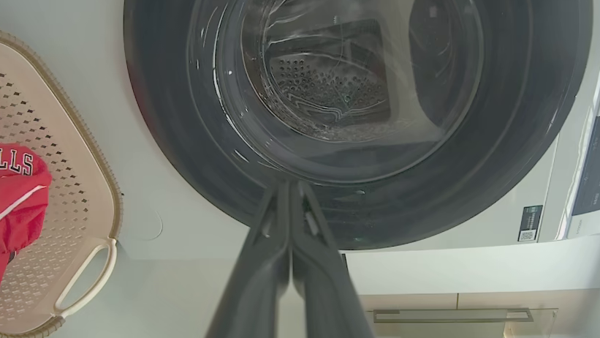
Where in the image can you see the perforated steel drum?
[326,84]

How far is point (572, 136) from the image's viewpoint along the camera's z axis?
13.53 inches

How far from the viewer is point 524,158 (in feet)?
1.107

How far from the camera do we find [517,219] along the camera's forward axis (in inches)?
16.53

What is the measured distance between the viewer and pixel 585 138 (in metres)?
0.346

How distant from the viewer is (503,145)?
340mm

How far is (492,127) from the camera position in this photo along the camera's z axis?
1.122 ft
